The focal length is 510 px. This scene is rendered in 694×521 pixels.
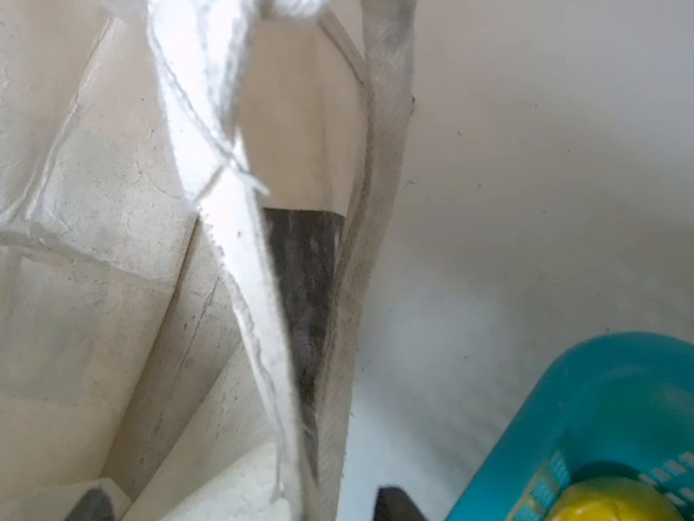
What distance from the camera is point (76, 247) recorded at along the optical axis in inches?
11.16

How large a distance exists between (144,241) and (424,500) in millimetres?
214

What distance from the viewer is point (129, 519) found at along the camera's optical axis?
25.4cm

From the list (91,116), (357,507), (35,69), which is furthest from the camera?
(357,507)

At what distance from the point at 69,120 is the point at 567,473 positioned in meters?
0.29

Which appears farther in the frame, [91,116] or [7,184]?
[91,116]

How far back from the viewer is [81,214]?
28.0 cm

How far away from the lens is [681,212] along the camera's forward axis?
1.028 feet

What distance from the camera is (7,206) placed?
0.25 meters

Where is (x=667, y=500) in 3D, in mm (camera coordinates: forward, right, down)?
(245, 125, 91)

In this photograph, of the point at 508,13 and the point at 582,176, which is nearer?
the point at 582,176

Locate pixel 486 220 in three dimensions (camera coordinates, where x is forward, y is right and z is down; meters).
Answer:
(0.330, 0.079, -0.024)

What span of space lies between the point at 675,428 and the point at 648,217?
137mm

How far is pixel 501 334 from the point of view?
308 mm

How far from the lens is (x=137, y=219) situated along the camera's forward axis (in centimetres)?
30.8

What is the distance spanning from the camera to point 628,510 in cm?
23.3

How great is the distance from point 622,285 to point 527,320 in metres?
0.05

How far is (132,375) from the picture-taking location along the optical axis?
1.055 ft

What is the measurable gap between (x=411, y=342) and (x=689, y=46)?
0.23 metres

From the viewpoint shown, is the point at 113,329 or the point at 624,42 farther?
the point at 624,42

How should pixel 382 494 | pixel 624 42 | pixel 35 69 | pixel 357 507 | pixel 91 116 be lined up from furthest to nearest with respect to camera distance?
pixel 624 42 → pixel 357 507 → pixel 91 116 → pixel 35 69 → pixel 382 494

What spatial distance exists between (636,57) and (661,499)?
0.776 feet

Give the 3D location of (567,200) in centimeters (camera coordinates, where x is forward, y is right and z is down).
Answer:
(32.6, 12.3, -3.4)
